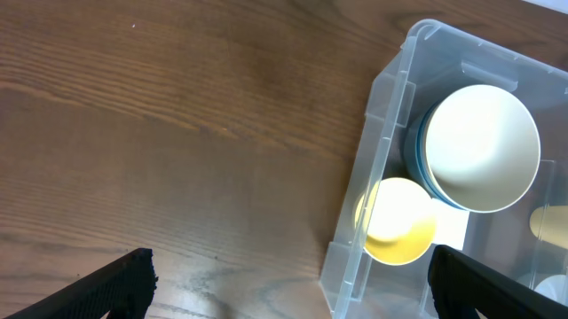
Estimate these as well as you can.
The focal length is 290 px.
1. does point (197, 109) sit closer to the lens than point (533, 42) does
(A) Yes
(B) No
A
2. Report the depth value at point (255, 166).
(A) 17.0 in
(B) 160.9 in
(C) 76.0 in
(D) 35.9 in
A
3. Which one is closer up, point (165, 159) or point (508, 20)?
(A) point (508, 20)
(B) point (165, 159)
B
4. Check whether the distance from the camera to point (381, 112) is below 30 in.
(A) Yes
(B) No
A
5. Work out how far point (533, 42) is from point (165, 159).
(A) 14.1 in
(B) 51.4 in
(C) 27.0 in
C
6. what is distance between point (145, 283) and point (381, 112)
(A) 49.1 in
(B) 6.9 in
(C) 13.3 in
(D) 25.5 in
C
